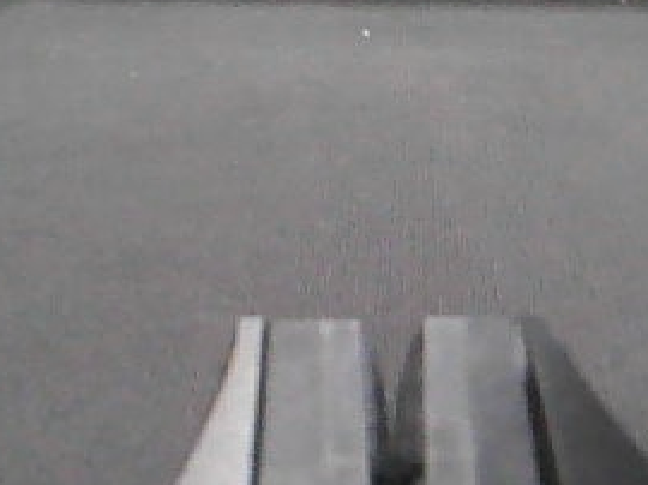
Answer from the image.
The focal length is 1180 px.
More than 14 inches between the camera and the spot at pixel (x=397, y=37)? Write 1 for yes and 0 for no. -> 1
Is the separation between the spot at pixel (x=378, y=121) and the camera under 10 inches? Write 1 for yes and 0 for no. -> 0
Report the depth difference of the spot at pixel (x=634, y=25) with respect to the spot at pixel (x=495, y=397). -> About 27.4 inches
